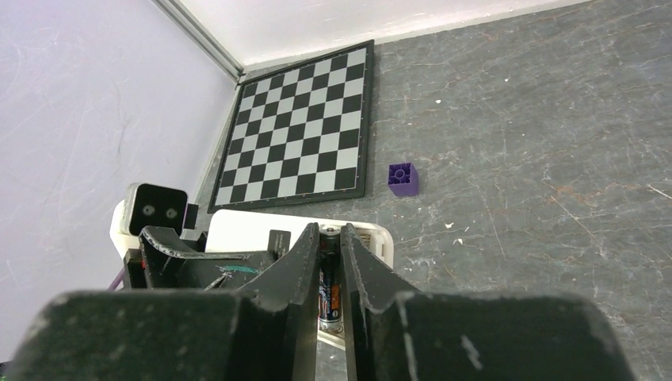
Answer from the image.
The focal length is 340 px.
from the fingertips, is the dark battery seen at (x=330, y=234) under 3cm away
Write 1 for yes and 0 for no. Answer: 1
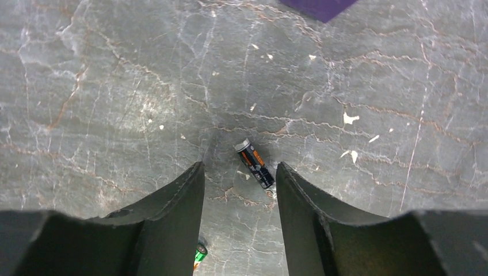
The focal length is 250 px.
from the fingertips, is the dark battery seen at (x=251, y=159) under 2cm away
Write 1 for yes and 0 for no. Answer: 1
